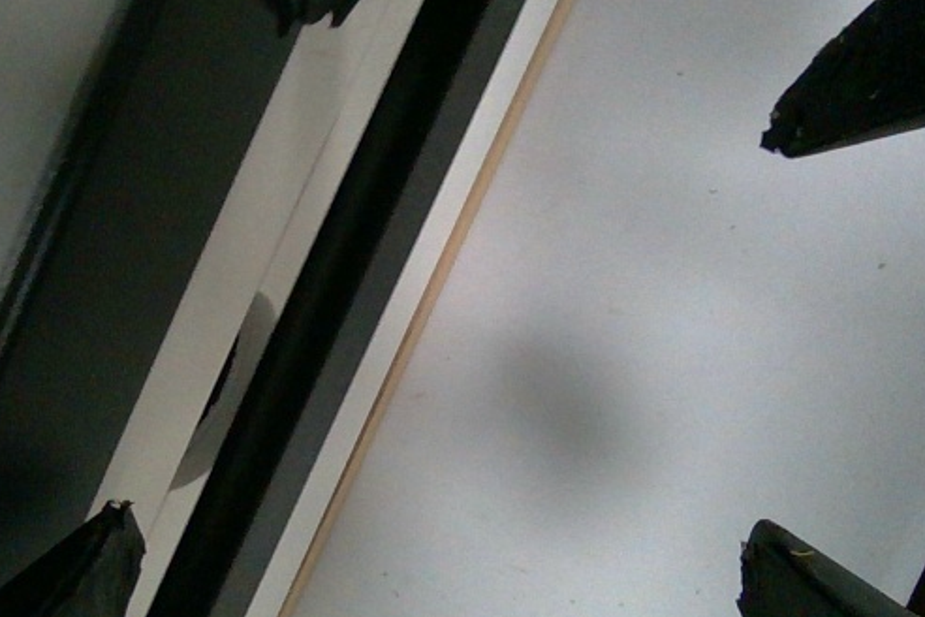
need to line the fingers up with the black bar handle near column 314, row 365, which way, left or right?

left

To center the gripper's aim on the black bar handle near column 314, row 365, which vertical direction in the camera picture?

up

